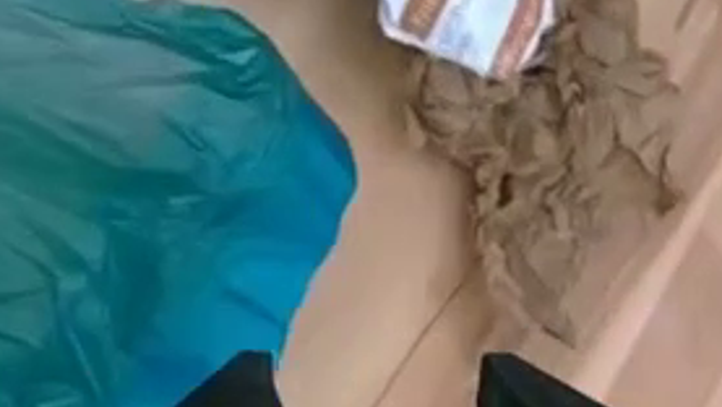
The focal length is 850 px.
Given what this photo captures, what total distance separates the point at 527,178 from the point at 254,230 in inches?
4.45

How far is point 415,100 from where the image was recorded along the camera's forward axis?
26.5 cm

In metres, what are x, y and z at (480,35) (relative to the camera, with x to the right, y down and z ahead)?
(0.034, -0.048, 0.246)

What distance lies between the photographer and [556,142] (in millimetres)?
281

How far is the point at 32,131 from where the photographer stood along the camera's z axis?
0.167 m

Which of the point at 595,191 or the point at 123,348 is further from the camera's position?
the point at 595,191

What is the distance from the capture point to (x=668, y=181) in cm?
31.2

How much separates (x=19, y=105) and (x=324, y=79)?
0.114 meters

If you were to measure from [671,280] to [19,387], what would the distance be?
0.826 ft

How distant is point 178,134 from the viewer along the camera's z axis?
0.179 metres

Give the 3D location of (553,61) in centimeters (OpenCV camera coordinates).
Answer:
(6.3, -4.7, 28.6)

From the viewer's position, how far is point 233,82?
18.6cm

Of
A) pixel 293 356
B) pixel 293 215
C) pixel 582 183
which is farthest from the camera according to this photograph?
pixel 582 183

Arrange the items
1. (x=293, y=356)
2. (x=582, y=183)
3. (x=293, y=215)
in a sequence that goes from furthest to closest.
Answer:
(x=582, y=183), (x=293, y=356), (x=293, y=215)

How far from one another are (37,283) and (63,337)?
1.3 centimetres

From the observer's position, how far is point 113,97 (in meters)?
0.172

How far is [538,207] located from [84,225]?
152 millimetres

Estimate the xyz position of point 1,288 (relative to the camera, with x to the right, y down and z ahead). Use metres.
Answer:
(-0.076, 0.018, 0.172)

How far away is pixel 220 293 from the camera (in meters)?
0.189

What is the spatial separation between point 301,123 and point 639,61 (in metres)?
0.155

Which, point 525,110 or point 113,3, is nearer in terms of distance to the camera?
point 113,3

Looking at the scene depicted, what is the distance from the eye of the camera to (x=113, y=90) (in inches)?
6.75
